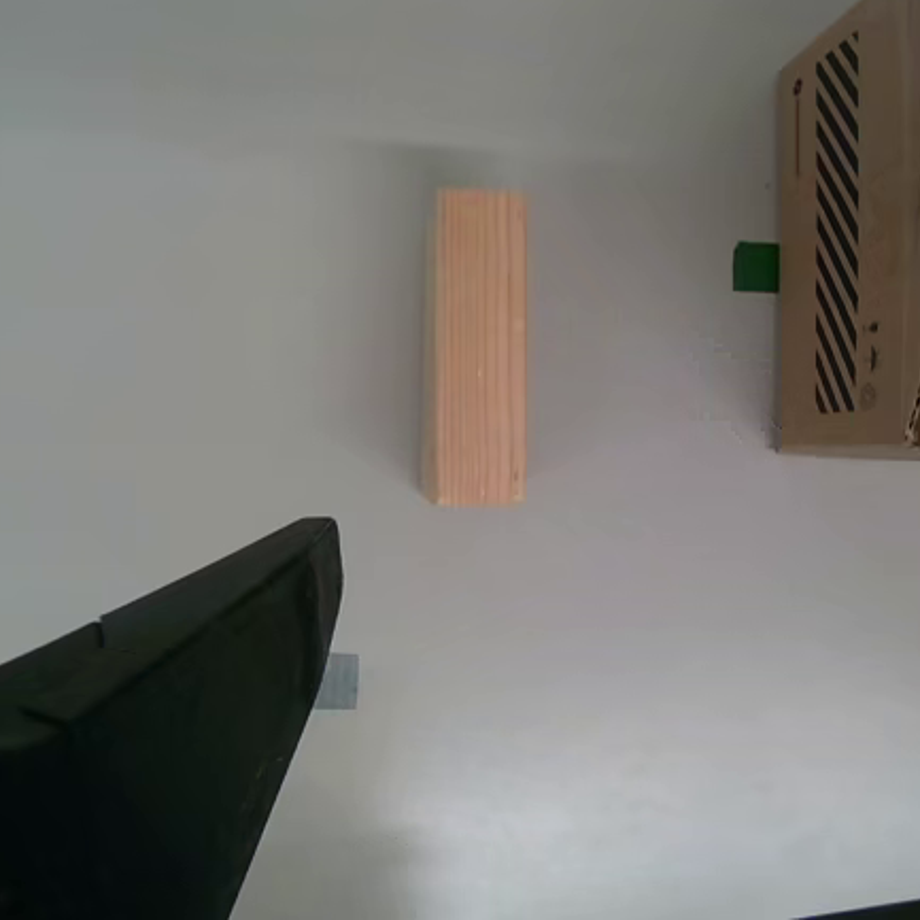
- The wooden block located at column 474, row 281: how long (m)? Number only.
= 0.119
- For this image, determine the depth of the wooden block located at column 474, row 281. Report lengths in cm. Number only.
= 31.7
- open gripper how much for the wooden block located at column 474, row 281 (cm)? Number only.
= 3.7
